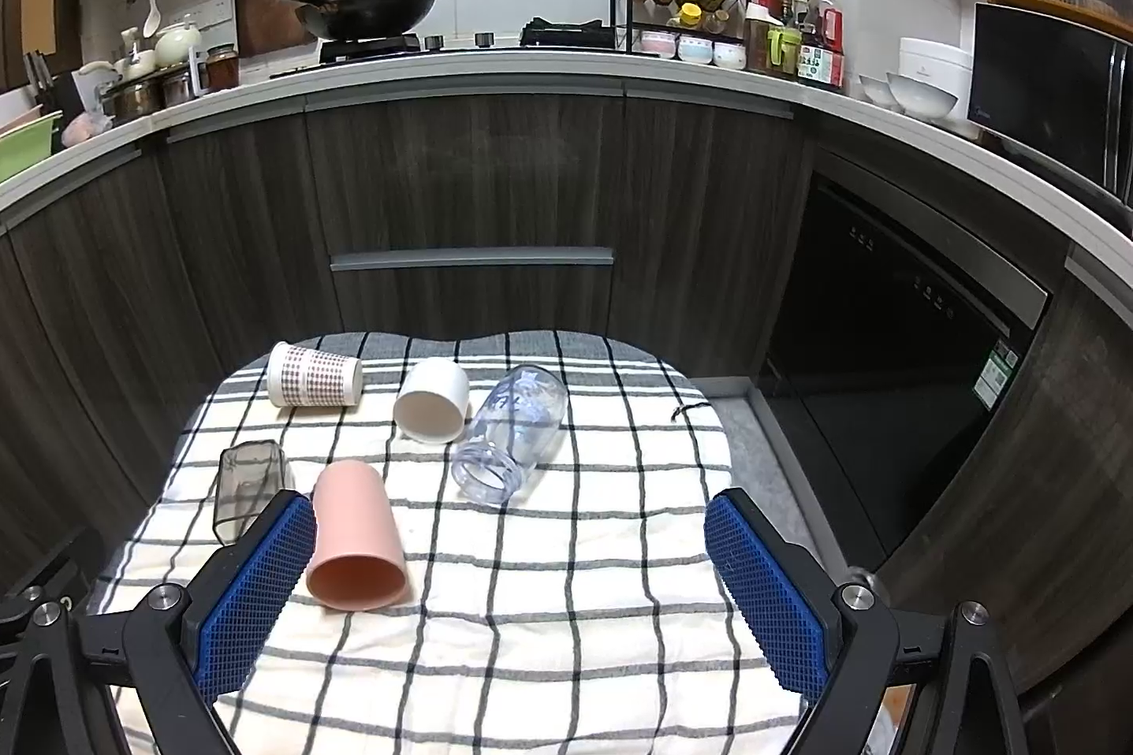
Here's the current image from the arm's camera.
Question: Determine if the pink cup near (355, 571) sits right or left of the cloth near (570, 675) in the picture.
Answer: left

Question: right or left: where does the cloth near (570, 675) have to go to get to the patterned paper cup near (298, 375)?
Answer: left

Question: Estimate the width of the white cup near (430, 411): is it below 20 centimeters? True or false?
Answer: true

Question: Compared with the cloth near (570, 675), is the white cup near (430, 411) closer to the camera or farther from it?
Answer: farther

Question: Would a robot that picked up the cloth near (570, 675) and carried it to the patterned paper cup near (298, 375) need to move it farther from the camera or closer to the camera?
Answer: farther

